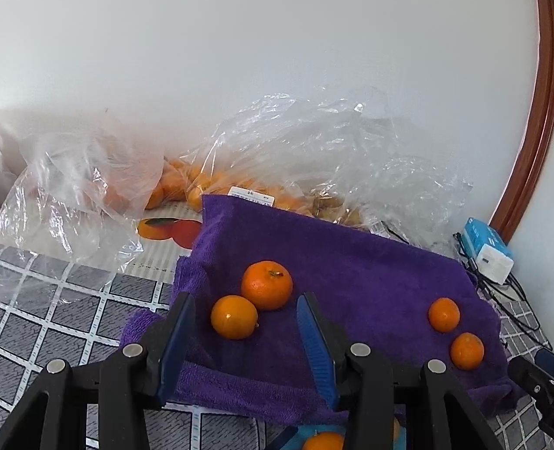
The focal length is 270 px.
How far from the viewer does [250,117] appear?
0.33 meters

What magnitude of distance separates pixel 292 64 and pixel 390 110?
0.569 feet

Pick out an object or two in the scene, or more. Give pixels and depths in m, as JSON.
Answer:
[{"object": "checked cloth", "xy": [32, 320], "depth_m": 0.132}, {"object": "purple towel", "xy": [338, 259], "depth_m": 0.303}, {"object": "small orange", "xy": [234, 317], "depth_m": 0.177}, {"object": "bigger orange", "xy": [267, 285], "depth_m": 0.203}]

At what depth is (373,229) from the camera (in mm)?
334

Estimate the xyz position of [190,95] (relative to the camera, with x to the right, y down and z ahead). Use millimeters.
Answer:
(-120, -188, 341)

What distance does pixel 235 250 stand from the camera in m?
0.25

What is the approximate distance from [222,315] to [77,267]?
13.5cm

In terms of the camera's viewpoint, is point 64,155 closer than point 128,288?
No

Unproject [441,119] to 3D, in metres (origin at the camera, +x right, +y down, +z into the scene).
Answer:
(0.304, -0.190, 0.394)

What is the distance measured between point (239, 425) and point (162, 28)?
455 millimetres

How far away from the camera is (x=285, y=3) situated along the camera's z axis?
284 mm

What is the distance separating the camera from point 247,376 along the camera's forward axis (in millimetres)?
162

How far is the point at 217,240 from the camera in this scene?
231 millimetres

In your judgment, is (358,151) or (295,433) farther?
(358,151)

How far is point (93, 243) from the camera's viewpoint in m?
0.20

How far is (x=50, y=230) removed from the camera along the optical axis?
0.18 meters

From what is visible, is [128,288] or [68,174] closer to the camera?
[128,288]

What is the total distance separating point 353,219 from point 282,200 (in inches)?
3.77
